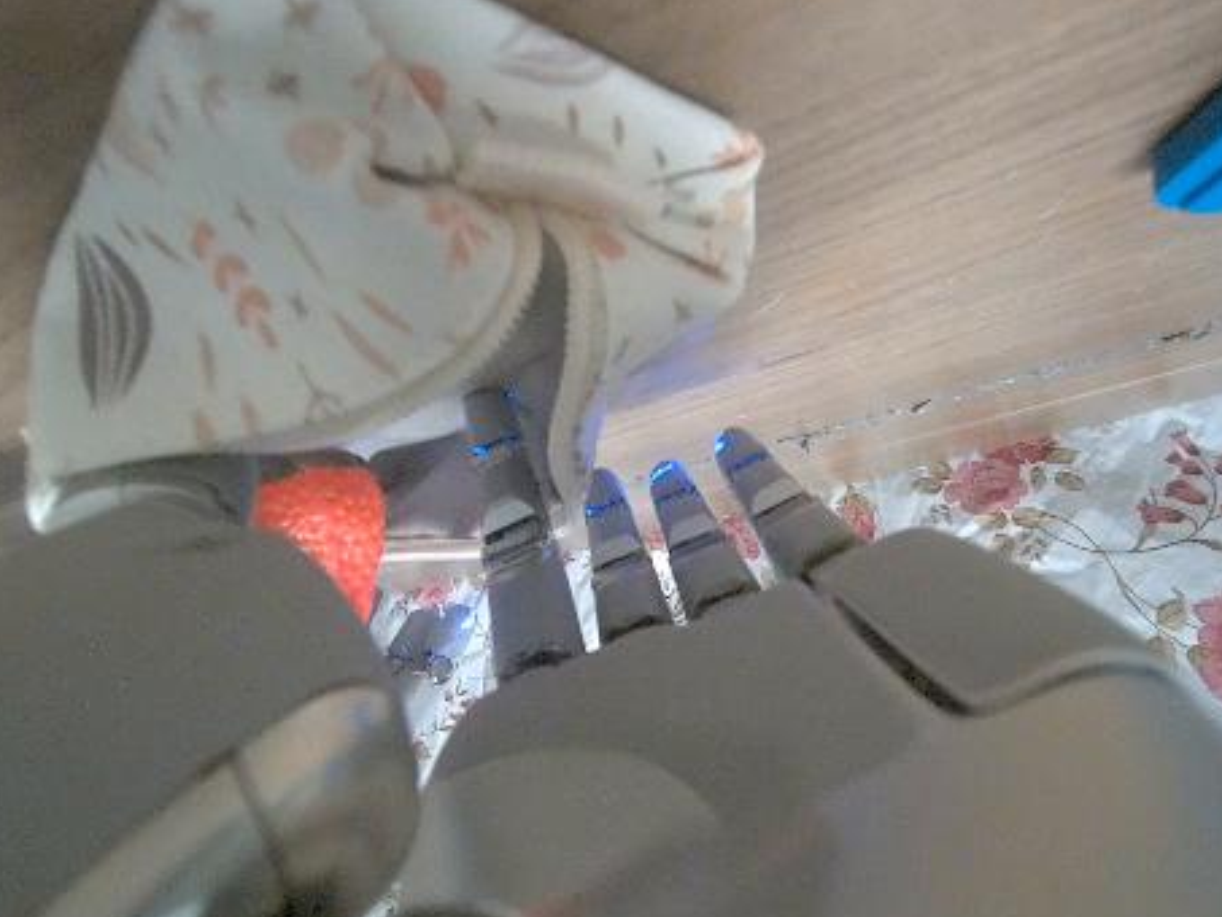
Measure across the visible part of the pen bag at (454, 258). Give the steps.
Actual span ~ 9.9 cm
Opposite edges: (52, 258), (751, 258)
Span in pixels = 751 - 52 = 699 px
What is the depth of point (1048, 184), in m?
0.139
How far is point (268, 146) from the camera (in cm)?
7.1
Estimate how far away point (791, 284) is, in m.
0.159
